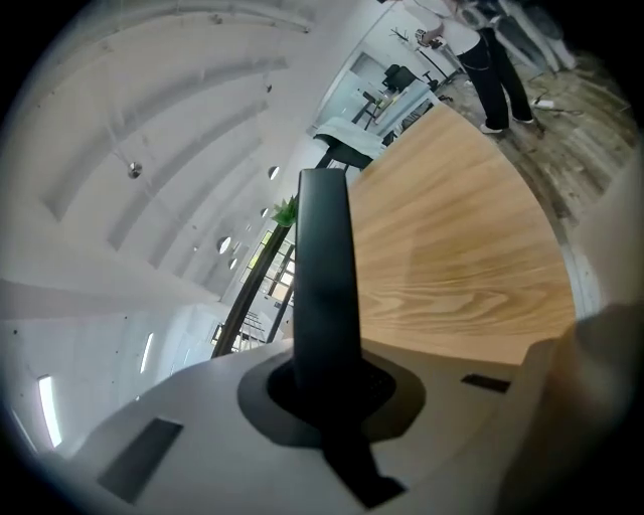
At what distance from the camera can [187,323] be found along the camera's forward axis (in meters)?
3.415

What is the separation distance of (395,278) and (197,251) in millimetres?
6176

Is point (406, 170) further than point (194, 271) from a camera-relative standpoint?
No

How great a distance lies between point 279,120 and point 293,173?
2.113 meters

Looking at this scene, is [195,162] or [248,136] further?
[248,136]

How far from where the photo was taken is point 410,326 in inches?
8.00

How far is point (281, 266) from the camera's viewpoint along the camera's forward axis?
6863 mm

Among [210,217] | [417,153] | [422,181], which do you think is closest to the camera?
[422,181]

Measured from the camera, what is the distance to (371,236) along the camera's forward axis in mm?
428

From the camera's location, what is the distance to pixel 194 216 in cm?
356.1

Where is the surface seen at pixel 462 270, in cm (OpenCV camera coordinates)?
(19.6, 1.7, 16.9)

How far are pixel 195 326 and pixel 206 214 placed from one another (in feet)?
11.522

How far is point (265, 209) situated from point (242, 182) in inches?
83.27

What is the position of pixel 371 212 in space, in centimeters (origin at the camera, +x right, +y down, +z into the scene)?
(17.0, -15.8, 50.0)

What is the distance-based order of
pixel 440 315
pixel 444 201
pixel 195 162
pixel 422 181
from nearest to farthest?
1. pixel 440 315
2. pixel 444 201
3. pixel 422 181
4. pixel 195 162

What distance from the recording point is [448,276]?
7.30 inches

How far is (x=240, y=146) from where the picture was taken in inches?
145.09

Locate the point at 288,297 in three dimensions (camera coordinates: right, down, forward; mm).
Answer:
(-185, 211, 794)

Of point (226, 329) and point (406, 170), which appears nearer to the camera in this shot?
point (406, 170)

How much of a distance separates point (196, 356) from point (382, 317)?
5573 millimetres

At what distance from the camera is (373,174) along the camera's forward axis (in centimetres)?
66.0

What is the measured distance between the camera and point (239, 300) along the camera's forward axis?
0.673 metres

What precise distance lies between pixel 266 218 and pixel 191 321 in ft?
17.470
